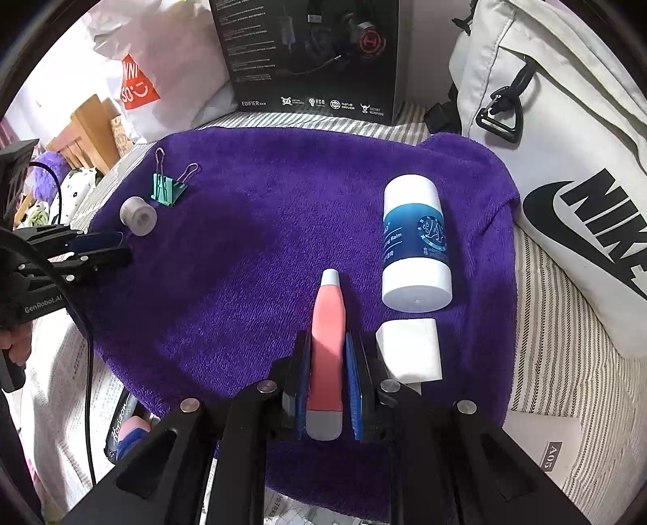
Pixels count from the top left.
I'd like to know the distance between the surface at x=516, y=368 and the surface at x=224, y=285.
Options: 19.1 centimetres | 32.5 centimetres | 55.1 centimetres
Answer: 19.1 centimetres
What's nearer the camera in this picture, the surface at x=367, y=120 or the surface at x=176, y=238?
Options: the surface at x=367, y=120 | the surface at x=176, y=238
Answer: the surface at x=176, y=238
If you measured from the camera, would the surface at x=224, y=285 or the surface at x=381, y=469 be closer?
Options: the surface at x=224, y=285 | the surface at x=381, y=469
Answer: the surface at x=381, y=469
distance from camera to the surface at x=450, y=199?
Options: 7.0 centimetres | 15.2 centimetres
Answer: 15.2 centimetres
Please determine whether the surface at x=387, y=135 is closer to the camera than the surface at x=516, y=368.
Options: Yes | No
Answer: No
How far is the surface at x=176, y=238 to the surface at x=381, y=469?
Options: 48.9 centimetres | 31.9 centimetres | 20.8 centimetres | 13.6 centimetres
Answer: 20.8 centimetres
